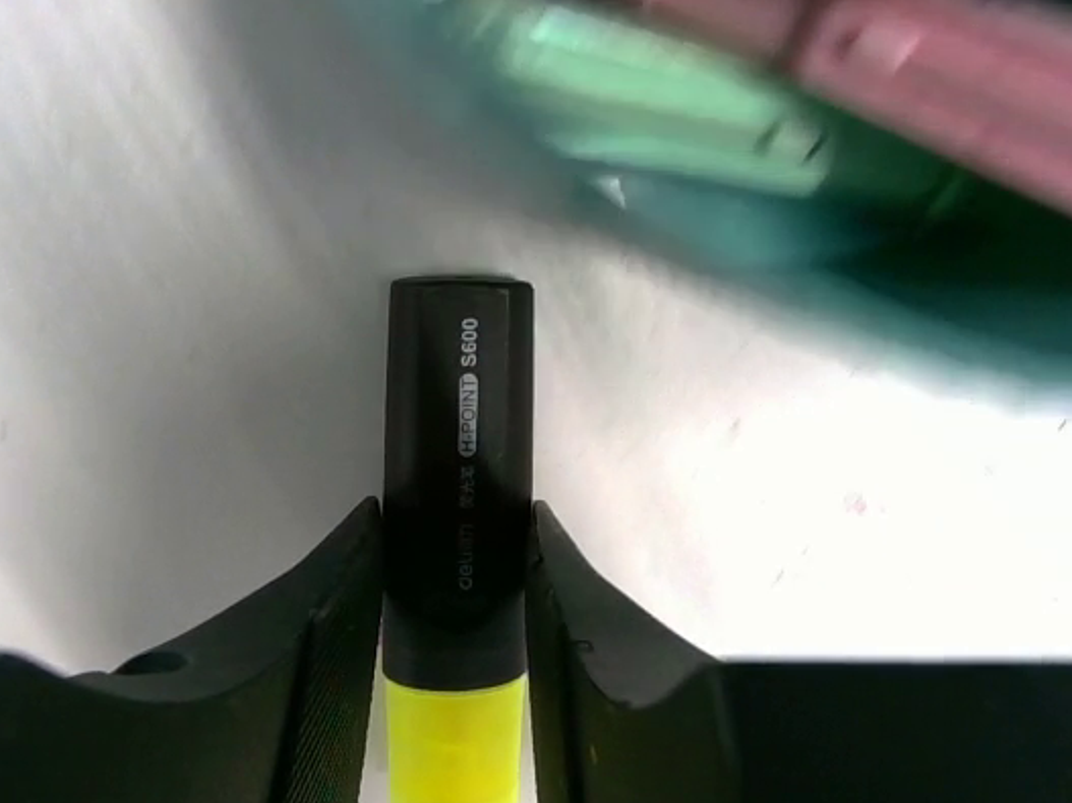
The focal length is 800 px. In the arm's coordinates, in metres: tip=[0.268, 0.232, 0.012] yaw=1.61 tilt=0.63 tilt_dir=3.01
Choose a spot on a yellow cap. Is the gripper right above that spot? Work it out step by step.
Yellow cap: pixel (454, 757)
Where the gripper would land: (455, 519)
Gap right in the image: about -0.003 m
Gap up in the image: about -0.030 m
Image right, in the arm's axes = (cos(yaw), sin(yaw)) = (cos(1.61), sin(1.61)) = (-0.039, 0.999)
Image up, in the arm's axes = (-sin(yaw), cos(yaw)) = (-0.999, -0.039)
Move = gap right * image right + gap up * image up = -0.003 * (-0.039, 0.999) + (-0.030) * (-0.999, -0.039) = (0.030, -0.002) m
Goal = tip + move = (0.268, 0.232) + (0.030, -0.002) = (0.298, 0.230) m
Length of the move = sqrt(0.030^2 + (-0.002)^2) = 0.030 m
Lined up (within 0.02 m)? 0.030 >= 0.02, so no
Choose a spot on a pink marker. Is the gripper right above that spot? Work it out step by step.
Pink marker: pixel (896, 53)
Where the gripper would land: (455, 519)
Gap right in the image: about 0.039 m
Gap up in the image: about 0.072 m
Image right, in the arm's axes = (cos(yaw), sin(yaw)) = (cos(1.61), sin(1.61)) = (-0.039, 0.999)
Image up, in the arm's axes = (-sin(yaw), cos(yaw)) = (-0.999, -0.039)
Move = gap right * image right + gap up * image up = 0.039 * (-0.039, 0.999) + 0.072 * (-0.999, -0.039) = (-0.073, 0.036) m
Goal = tip + move = (0.268, 0.232) + (-0.073, 0.036) = (0.195, 0.268) m
Length of the move = sqrt((-0.073)^2 + 0.036^2) = 0.081 m
Lined up (within 0.02 m)? 0.081 >= 0.02, so no
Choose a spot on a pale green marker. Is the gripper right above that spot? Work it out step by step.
Pale green marker: pixel (651, 104)
Where the gripper would land: (455, 519)
Gap right in the image: about 0.018 m
Gap up in the image: about 0.067 m
Image right, in the arm's axes = (cos(yaw), sin(yaw)) = (cos(1.61), sin(1.61)) = (-0.039, 0.999)
Image up, in the arm's axes = (-sin(yaw), cos(yaw)) = (-0.999, -0.039)
Move = gap right * image right + gap up * image up = 0.018 * (-0.039, 0.999) + 0.067 * (-0.999, -0.039) = (-0.068, 0.015) m
Goal = tip + move = (0.268, 0.232) + (-0.068, 0.015) = (0.200, 0.247) m
Length of the move = sqrt((-0.068)^2 + 0.015^2) = 0.070 m
Lined up (within 0.02 m)? 0.070 >= 0.02, so no
